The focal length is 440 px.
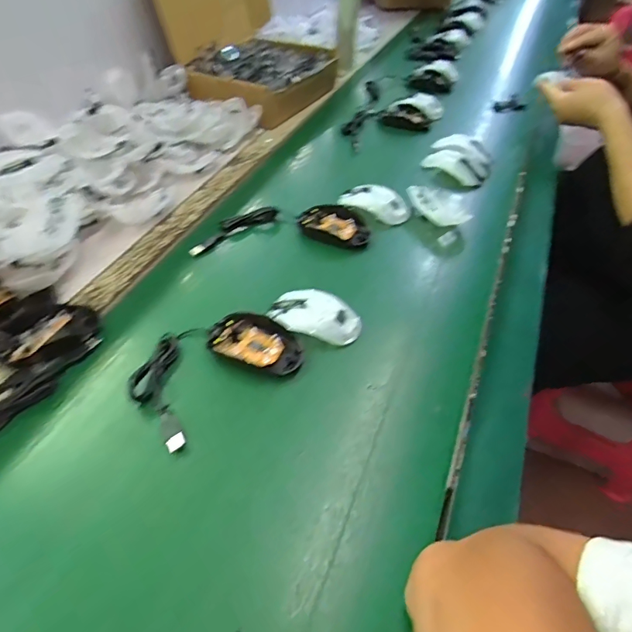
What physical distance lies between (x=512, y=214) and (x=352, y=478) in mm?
473

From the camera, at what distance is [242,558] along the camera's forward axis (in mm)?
373

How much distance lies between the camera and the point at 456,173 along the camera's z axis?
698mm

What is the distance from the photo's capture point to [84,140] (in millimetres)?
673

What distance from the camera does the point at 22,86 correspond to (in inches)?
30.51

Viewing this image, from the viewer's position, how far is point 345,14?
3.157 feet

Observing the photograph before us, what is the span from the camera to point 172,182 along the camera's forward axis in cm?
68.9

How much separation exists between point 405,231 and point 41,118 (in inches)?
27.52

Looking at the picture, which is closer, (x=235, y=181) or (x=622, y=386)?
(x=235, y=181)

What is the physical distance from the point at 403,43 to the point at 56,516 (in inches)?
51.48

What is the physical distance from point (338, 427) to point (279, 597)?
0.479 ft

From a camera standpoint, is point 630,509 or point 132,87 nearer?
point 132,87

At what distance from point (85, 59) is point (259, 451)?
77.3 centimetres

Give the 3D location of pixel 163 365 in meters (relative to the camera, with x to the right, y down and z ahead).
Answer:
(-0.153, 0.049, 0.439)

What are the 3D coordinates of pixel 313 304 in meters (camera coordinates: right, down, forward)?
(-0.003, -0.012, 0.481)

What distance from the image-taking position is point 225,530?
381 mm

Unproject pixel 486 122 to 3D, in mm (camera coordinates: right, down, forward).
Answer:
(364, -412, 933)

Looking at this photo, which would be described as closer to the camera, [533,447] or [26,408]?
[26,408]

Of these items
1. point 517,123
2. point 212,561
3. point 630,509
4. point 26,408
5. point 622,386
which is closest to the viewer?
point 212,561

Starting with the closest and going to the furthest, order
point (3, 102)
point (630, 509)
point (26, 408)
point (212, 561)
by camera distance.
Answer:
point (212, 561) < point (26, 408) < point (3, 102) < point (630, 509)

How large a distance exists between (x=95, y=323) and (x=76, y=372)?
65mm

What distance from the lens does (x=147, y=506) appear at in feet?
1.26

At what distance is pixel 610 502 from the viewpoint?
108.1 centimetres
